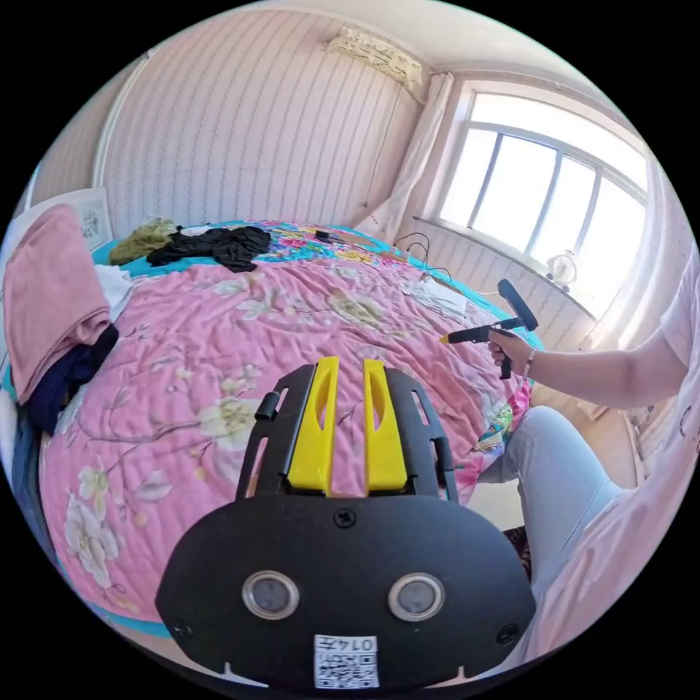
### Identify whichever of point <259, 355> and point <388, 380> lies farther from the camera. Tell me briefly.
Point <259, 355> is deeper.

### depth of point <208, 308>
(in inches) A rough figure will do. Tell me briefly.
About 14 inches from the camera.

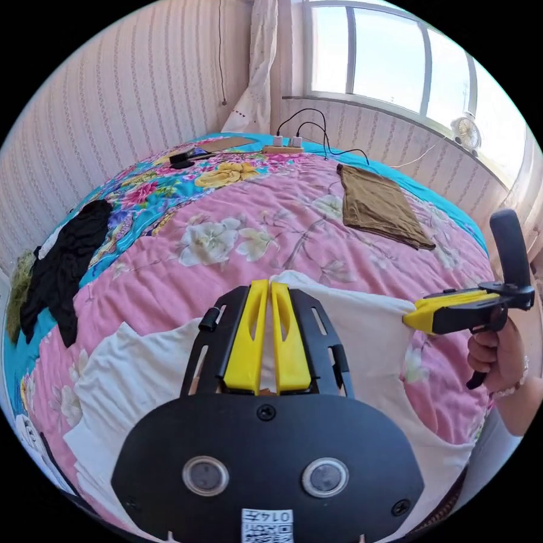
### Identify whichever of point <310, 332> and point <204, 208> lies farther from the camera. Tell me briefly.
Point <204, 208> is deeper.

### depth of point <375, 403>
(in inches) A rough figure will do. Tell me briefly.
About 5 inches from the camera.

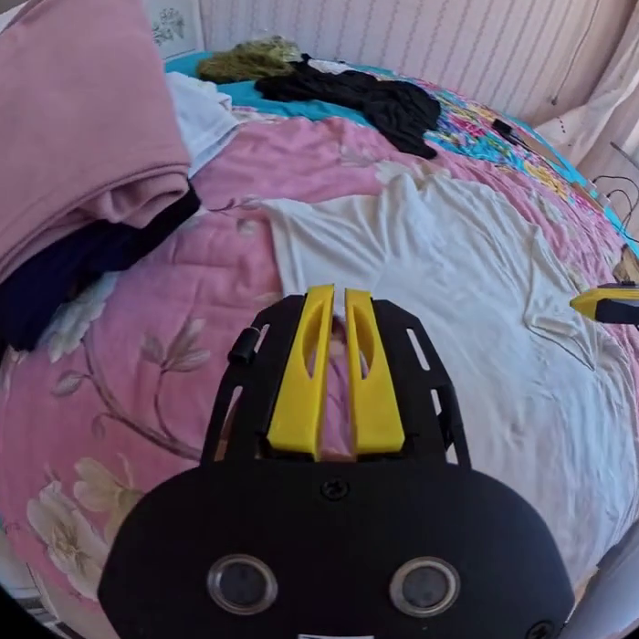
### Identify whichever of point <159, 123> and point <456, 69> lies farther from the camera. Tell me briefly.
Point <456, 69> is deeper.

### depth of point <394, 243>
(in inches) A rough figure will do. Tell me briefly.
About 10 inches from the camera.

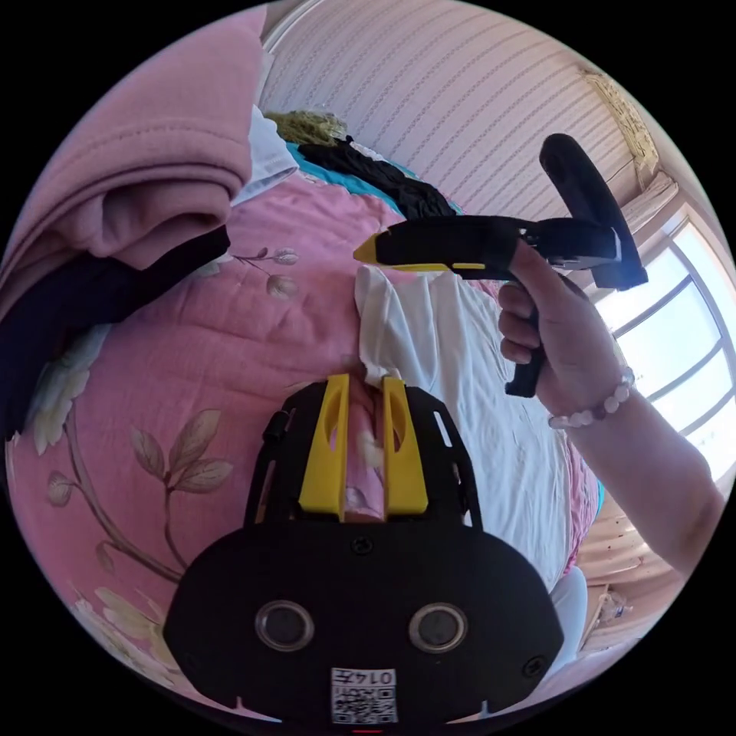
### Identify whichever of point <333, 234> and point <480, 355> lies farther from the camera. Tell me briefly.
Point <480, 355> is deeper.

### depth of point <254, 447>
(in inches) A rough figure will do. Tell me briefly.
About 4 inches from the camera.

